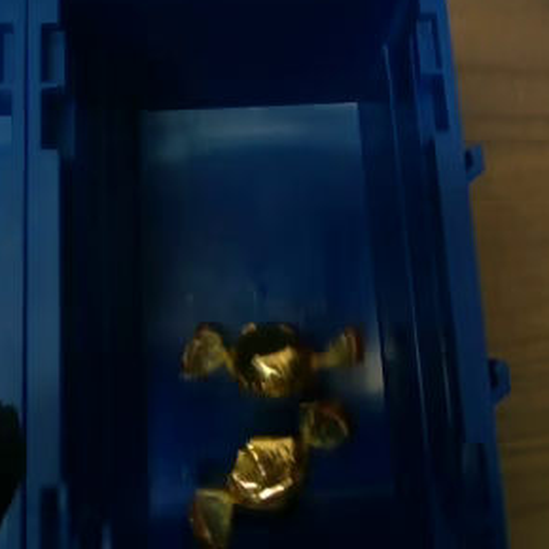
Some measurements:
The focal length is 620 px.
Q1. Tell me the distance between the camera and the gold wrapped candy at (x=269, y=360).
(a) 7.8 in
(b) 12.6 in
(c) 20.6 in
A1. a

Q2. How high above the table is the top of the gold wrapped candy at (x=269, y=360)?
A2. 0.8 in

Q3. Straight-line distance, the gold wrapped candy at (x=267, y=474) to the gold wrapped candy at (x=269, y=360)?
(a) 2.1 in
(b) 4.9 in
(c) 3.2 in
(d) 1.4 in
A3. d

